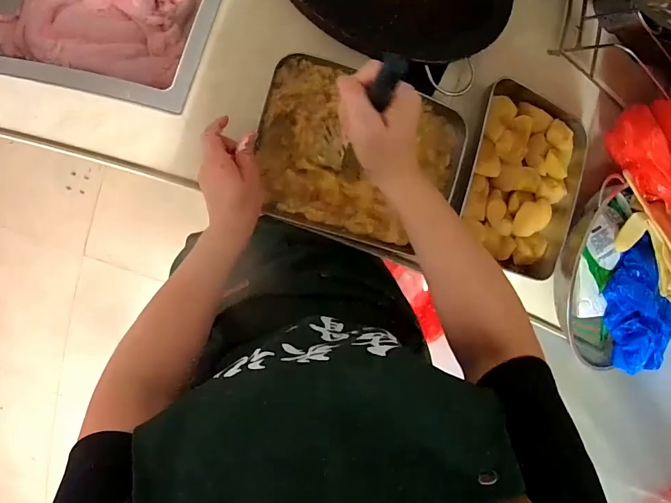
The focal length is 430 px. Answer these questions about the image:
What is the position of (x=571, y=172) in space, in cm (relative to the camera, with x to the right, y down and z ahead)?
(38.0, -12.8, 58.8)

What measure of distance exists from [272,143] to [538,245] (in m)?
0.426

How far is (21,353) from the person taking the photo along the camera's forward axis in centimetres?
125.4

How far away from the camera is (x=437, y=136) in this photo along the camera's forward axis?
0.550m

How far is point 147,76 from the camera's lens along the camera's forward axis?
0.581m

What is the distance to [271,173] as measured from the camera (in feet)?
1.675

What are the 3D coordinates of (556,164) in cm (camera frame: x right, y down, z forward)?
(34.7, -13.6, 58.2)

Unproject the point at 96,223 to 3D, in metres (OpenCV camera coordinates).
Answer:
(-0.763, -0.105, 1.215)

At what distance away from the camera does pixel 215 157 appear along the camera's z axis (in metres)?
0.431

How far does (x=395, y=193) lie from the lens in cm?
36.0

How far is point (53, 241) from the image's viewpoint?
1182mm

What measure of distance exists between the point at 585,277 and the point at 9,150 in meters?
1.571

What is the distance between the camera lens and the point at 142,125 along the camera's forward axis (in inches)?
18.66

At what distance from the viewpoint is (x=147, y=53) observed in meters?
0.572

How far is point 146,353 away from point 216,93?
328 millimetres
